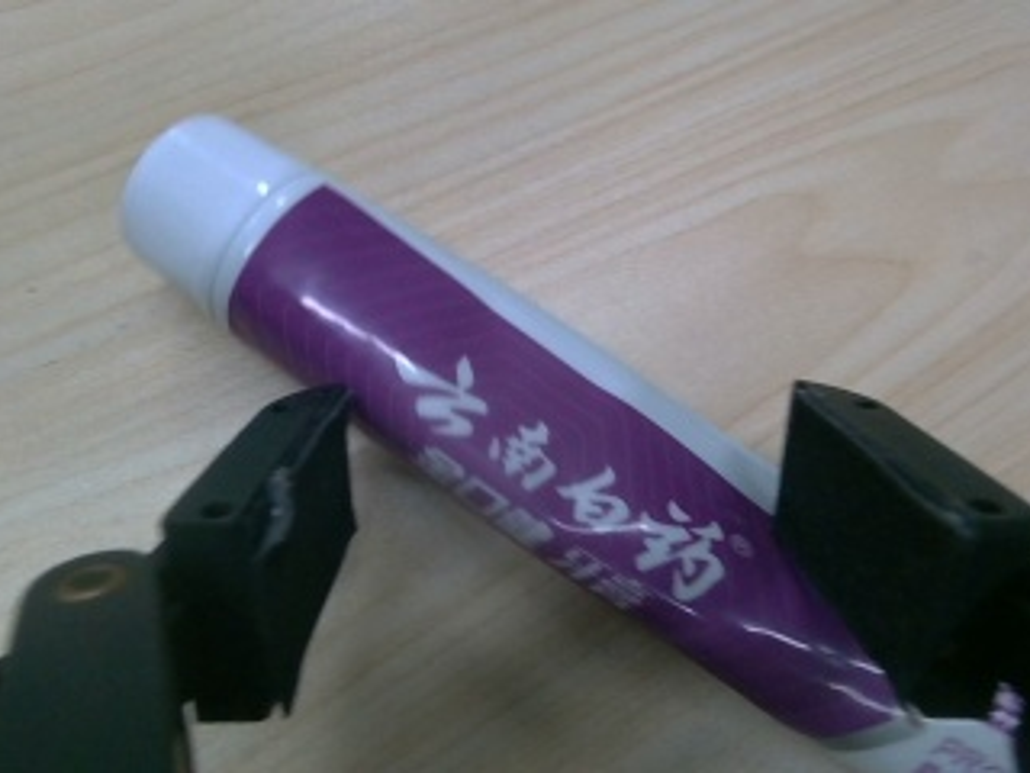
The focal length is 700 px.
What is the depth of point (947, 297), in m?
0.14
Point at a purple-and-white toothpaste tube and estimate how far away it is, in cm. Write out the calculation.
Pixel: (600, 475)
Opposite edges: (524, 543), (636, 378)
Size in the image = √((636 - 524)² + (543 - 378)²) = 199 px
True size ≈ 2.9 cm
Distance = focal length · true size / size in the image = 700 · 2.9 / 199 = 10.2 cm
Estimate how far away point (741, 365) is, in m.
0.13
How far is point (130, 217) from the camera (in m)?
0.11
